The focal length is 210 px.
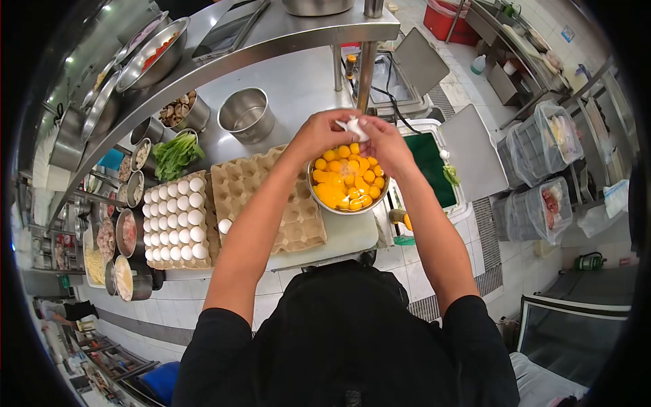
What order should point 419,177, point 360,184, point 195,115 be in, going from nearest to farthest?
point 419,177 < point 360,184 < point 195,115

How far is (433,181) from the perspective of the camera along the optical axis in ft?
3.81

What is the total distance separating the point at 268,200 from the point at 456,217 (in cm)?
77.8

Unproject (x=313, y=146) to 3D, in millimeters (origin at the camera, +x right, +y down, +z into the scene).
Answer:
(-27, -99, 348)

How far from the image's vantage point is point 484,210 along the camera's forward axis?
147.6cm

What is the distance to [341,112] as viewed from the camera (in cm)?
36.2

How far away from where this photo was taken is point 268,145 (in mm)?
716

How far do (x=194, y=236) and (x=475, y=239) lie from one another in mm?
1840

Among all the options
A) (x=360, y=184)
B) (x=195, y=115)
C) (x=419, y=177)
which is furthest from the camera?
(x=195, y=115)

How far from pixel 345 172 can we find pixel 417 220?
22.0 centimetres

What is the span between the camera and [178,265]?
0.50 metres

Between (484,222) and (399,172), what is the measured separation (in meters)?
1.66

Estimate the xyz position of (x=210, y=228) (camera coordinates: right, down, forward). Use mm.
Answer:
(-359, 75, 558)

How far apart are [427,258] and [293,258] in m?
0.36

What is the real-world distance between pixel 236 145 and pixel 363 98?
20.29 inches

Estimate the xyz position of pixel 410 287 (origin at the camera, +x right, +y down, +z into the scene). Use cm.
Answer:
(61.3, 63.2, 139.7)

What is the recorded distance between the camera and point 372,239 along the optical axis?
1.872ft

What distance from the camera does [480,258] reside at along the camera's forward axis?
4.399 ft

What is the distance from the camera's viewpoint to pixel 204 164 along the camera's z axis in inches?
27.18

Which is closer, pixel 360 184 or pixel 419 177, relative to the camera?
pixel 419 177

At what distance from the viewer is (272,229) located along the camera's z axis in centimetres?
33.2
